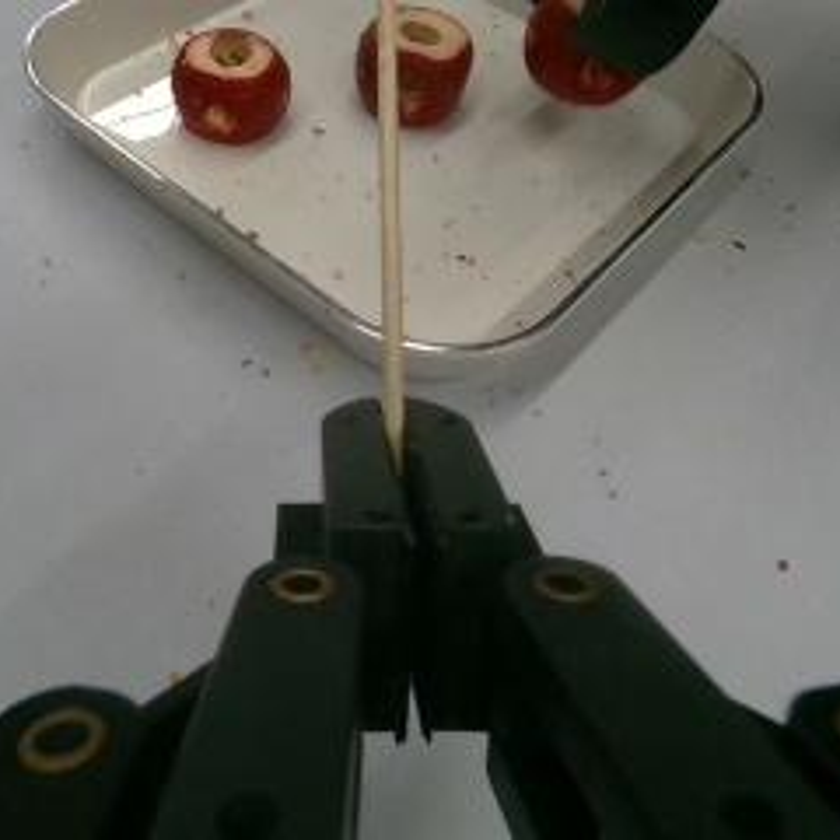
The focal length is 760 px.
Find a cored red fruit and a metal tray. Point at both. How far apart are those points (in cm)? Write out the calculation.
Cored red fruit: pixel (232, 71), depth ≈ 18.1 cm
Metal tray: pixel (561, 194), depth ≈ 19.2 cm
Gap across the image ≈ 8.6 cm
Depth gap = 19.2 − 18.1 = 1.1 cm
Total distance = √(gap across the image² + depth gap²) = √(8.6² + 1.1²) = 8.7 cm
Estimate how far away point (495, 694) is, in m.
0.071
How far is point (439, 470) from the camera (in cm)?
8.1
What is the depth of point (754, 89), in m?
0.195
